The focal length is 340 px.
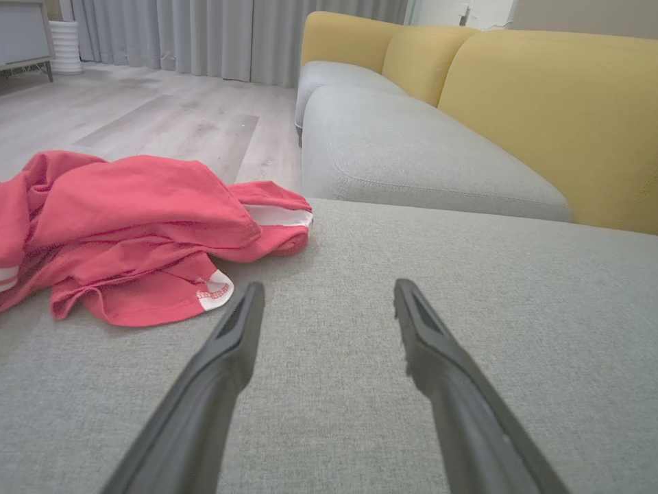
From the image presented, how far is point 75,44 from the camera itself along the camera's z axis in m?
2.57

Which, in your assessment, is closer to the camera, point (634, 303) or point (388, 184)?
point (634, 303)

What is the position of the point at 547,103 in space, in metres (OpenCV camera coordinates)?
(0.590, -0.389, 0.907)

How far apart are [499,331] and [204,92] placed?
2.95m

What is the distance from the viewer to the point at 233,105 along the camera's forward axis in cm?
246.6

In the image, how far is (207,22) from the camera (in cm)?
313.9

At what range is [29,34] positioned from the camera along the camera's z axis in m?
2.06

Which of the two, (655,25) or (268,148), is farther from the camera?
(268,148)

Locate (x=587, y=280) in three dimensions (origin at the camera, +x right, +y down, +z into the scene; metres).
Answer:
(0.271, 0.035, 0.346)

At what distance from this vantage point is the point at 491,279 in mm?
321

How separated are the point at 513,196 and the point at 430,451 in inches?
25.59

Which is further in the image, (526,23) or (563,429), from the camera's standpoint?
(526,23)

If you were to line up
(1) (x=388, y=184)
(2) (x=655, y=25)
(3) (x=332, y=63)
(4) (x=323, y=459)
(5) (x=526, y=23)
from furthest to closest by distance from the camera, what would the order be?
(3) (x=332, y=63) > (5) (x=526, y=23) > (2) (x=655, y=25) > (1) (x=388, y=184) > (4) (x=323, y=459)

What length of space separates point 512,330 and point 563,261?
0.17 m

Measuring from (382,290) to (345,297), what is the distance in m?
0.04

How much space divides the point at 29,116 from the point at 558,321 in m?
2.32

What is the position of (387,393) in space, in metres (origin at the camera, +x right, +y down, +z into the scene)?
(0.037, 0.092, 0.207)

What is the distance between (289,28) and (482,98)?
2.71m

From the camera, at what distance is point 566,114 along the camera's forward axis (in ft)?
2.75

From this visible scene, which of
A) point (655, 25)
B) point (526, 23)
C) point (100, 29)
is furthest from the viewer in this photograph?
point (100, 29)

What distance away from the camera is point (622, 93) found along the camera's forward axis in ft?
2.28

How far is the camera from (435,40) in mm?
1689

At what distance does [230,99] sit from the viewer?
8.560 ft
